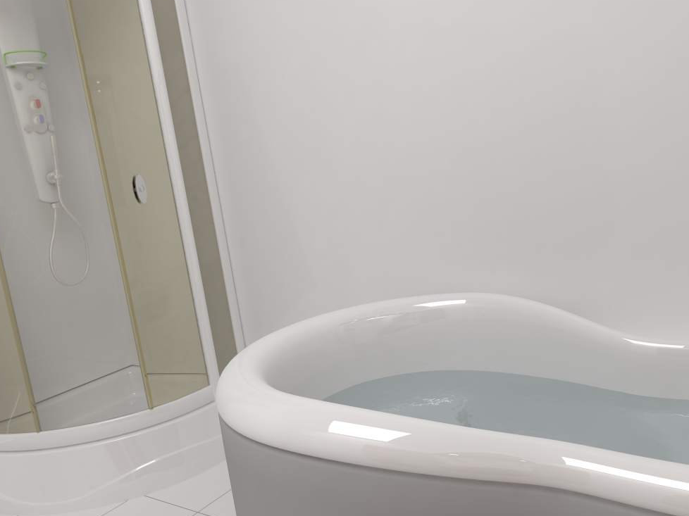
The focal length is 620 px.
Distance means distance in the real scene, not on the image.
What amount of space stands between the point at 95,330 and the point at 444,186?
77.6 inches

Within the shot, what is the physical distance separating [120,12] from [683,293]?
6.76 feet

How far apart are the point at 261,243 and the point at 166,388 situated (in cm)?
67

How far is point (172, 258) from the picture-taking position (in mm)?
2401

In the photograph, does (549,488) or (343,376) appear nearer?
(549,488)

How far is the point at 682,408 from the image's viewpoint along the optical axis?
4.75ft

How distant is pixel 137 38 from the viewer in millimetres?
2300

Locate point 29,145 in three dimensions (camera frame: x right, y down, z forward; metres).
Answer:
(-1.35, -0.48, 2.67)

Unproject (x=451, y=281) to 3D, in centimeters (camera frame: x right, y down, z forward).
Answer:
(36, 8, 208)

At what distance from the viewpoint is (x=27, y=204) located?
284cm

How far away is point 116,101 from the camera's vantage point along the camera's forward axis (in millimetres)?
2236

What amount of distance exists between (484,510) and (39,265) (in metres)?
2.47

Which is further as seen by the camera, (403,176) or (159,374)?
(159,374)

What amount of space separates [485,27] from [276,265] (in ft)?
3.94

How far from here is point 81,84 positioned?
3.01 metres

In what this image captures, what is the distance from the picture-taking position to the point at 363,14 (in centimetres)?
207

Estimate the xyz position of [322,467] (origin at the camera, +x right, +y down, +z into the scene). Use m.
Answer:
(-0.04, 0.39, 1.15)

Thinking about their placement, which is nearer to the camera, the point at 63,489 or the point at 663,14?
the point at 663,14

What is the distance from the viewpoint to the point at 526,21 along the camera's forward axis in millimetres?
1779

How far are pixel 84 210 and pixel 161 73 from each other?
1.03m

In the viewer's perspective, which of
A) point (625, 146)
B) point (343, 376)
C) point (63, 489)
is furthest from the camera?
point (63, 489)

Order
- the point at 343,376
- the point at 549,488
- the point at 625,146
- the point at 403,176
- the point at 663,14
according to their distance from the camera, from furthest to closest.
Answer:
the point at 403,176
the point at 343,376
the point at 625,146
the point at 663,14
the point at 549,488

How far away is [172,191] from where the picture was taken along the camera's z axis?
2403 mm
